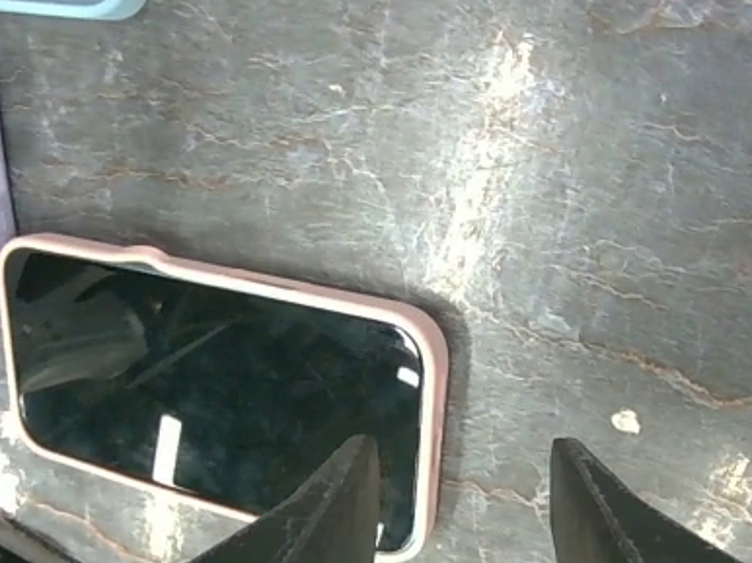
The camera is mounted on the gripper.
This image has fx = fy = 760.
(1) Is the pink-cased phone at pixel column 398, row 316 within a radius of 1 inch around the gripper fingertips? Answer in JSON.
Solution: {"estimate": false}
